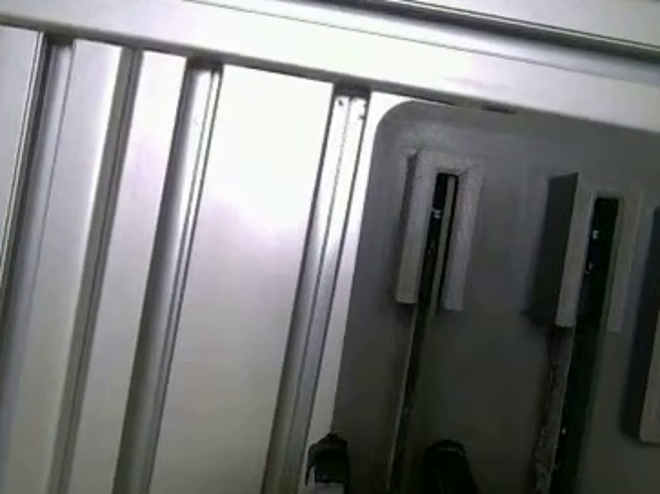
(1) Range to the gray holder at (482, 391)?
A: 18 cm
B: 6 cm
C: 11 cm
Solution: A
(2) The ram at (413, 353) is how far from the camera?
A: 60 cm
B: 110 cm
C: 33 cm
D: 18 cm
Solution: D
(3) How far is the point at (331, 26) from where the picture was taken?
A: 41 cm
B: 19 cm
Solution: B
(4) What's the distance to the point at (320, 266) from the camera position?
A: 10 cm
B: 3 cm
C: 5 cm
D: 19 cm
Solution: D
(5) Give the depth of the point at (164, 247) relative to the camera.
A: 30 cm
B: 19 cm
C: 12 cm
Solution: B
(6) Where along the depth axis is the point at (48, 440), counting from the camera?
A: 55 cm
B: 19 cm
C: 32 cm
D: 11 cm
Solution: B
(7) Looking at this photo, what's the depth of the point at (640, 434)?
A: 29 cm
B: 17 cm
Solution: B
(8) distance from camera to the point at (531, 86)?
A: 38 cm
B: 19 cm
Solution: B
